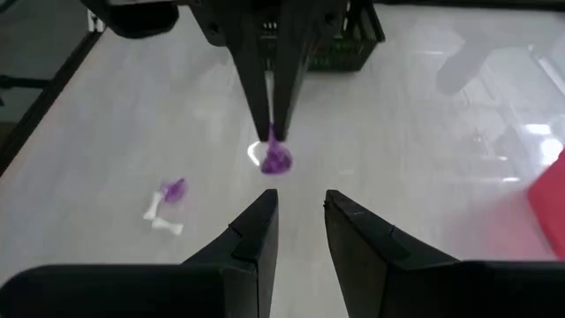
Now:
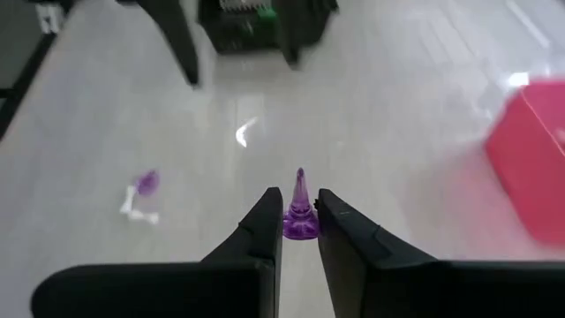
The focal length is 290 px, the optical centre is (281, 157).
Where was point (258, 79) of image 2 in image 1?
hidden
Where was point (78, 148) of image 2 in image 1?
[108, 147]
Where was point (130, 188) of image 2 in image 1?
[156, 195]
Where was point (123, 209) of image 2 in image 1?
[146, 216]
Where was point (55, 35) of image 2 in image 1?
[99, 35]
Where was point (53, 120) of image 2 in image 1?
[87, 116]
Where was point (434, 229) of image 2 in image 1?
hidden
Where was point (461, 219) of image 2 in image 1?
hidden
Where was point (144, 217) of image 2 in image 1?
[167, 226]
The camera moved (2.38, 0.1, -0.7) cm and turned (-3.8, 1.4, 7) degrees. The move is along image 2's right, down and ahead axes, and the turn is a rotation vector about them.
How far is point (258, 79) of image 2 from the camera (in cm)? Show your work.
Same point in image 1: hidden, so can't triangulate
Estimated depth ≈ 33.0 cm
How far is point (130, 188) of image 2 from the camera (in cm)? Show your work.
Same point in image 1: (156, 195)
Lens distortion: small
Corrected for the turn = (156, 195) rotated by (3.8, -1.4, -7) degrees = (153, 191)
Parallax in x = 153 − 130 = 23 px
Pixels from centre = 153 − 281 = -128 px
Depth = (focal length × move right − pixels from centre × move ahead) / parallax = (290 × 2.38 − (-128) × (-0.7)) / 23 = (690.2 − 89.6) / 23 = 600.6 / 23 = 26.1 cm
